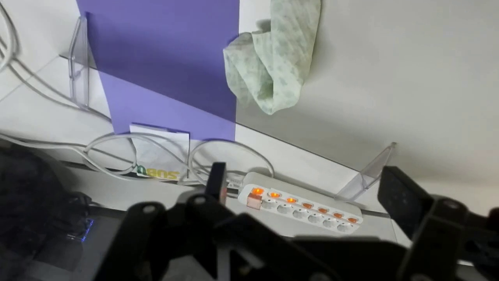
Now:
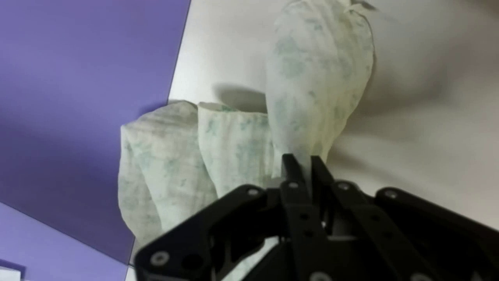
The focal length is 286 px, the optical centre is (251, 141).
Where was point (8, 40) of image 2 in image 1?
[172, 24]
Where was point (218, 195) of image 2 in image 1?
[267, 70]
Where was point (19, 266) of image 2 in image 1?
[186, 131]
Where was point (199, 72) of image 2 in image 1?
[249, 17]
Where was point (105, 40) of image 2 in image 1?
[209, 13]
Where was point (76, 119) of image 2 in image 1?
[202, 52]
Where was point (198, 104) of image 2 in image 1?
[251, 33]
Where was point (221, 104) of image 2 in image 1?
[260, 30]
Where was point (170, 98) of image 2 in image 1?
[239, 32]
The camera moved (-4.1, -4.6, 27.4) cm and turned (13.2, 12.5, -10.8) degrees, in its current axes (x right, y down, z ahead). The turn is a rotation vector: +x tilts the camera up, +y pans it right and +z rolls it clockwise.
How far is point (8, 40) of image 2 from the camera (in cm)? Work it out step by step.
In image 1: (172, 24)
Lens distortion: small
With the camera's turn undone = (172, 24) rotated by (-13.2, -12.5, 10.8) degrees = (126, 71)
Shift in x = 126 − 8 = 118 px
Pixels from centre = 126 − 251 = -125 px
Depth = (focal length × move right − pixels from centre × move ahead) / shift = (286 × (-4.1) − (-125) × 27.4) / 118 = (-1172.6 − (-3425)) / 118 = 2252.4 / 118 = 19.1 cm
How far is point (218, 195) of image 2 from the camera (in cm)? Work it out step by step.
In image 1: (267, 70)
Lens distortion: small
With the camera's turn undone = (267, 70) rotated by (-13.2, -12.5, 10.8) degrees = (211, 135)
Shift in y = 135 − 195 = -60 px
Pixels from centre = 135 − 141 = -6 px
Depth = (focal length × move down − pixels from centre × move ahead) / shift = (286 × (-4.6) − (-6) × 27.4) / (-60) = (-1315.6 − (-164.4)) / (-60) = -1151.2 / (-60) = 19.2 cm
